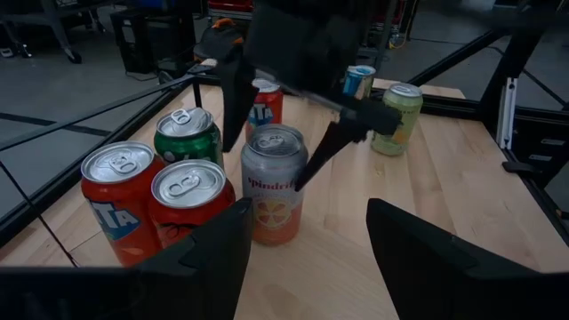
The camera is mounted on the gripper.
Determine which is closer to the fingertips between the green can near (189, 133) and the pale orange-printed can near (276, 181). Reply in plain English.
It would be the pale orange-printed can.
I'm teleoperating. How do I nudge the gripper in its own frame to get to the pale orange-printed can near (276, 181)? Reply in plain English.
Shift 0.020 m to the left, 0.053 m down and 0.150 m forward.
